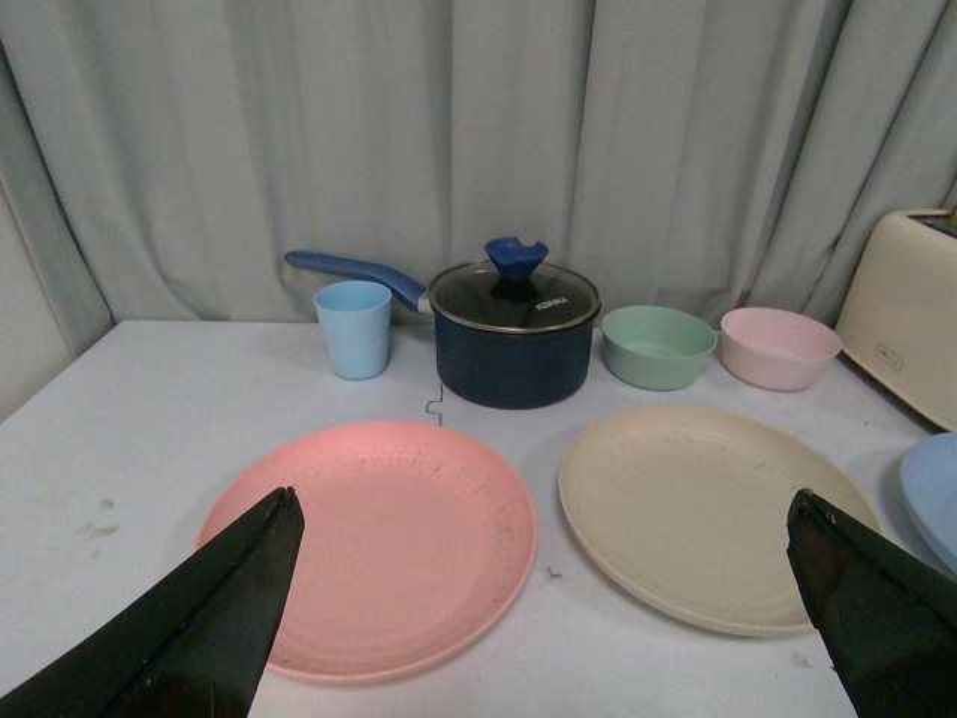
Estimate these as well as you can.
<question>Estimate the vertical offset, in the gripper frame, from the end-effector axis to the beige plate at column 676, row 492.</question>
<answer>The TCP, moving up or down in gripper coordinates to center on the beige plate at column 676, row 492, needs to go 25.0 centimetres down.</answer>
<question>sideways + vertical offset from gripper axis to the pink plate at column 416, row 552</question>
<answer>To line the gripper up with the pink plate at column 416, row 552 in its own frame, it should move 5.1 centimetres to the left and 24.9 centimetres down.</answer>
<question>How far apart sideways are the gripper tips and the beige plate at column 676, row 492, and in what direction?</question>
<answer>Compared with the fingertips, the beige plate at column 676, row 492 sits off to the side by 14.8 centimetres to the right.</answer>
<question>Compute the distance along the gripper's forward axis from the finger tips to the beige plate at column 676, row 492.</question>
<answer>To be level with the beige plate at column 676, row 492, the gripper must still advance 27.9 centimetres.</answer>
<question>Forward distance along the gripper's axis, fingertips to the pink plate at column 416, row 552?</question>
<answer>The gripper's remaining advance to be level with the pink plate at column 416, row 552 is 21.7 centimetres.</answer>
